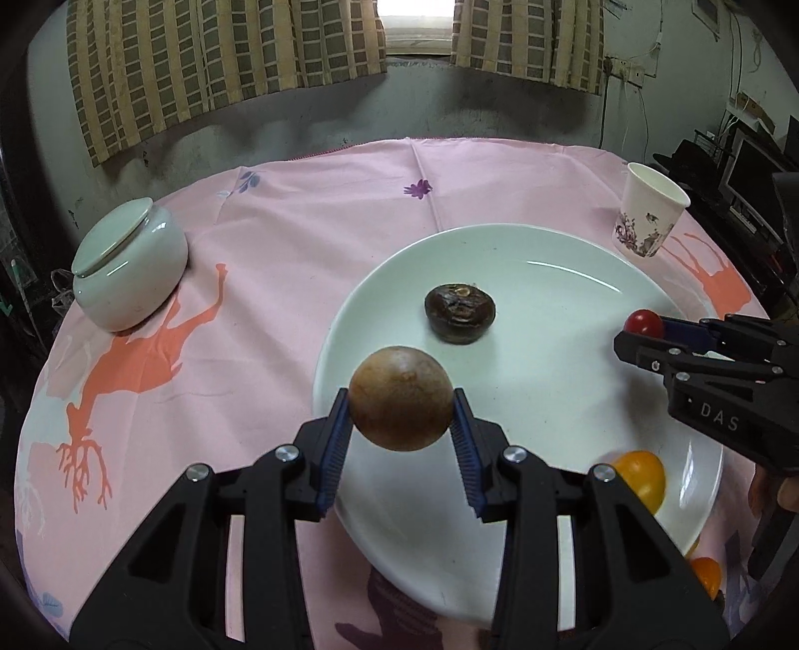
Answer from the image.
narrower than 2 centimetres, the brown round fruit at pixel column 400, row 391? Nope.
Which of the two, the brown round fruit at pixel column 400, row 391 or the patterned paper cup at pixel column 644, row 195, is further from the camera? The patterned paper cup.
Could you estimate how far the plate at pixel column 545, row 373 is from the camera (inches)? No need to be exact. ~7 inches.
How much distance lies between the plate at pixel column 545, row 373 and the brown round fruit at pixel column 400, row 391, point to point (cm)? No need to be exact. ~11 centimetres.
